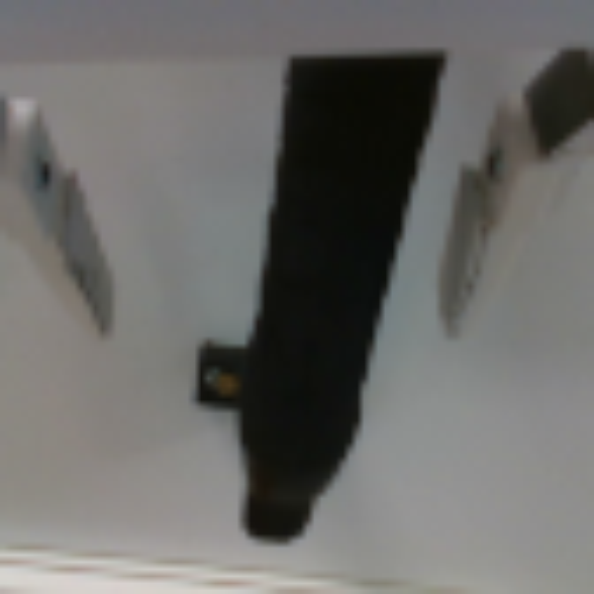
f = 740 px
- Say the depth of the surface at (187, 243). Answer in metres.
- 0.237 metres.
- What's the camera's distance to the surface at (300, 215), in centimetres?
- 14.9 centimetres.
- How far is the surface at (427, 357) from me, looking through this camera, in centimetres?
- 25.9 centimetres.
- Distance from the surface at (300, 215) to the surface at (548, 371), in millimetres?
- 147 millimetres.
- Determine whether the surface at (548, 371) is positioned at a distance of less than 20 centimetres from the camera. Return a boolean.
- False
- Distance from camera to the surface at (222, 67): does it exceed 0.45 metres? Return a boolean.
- False
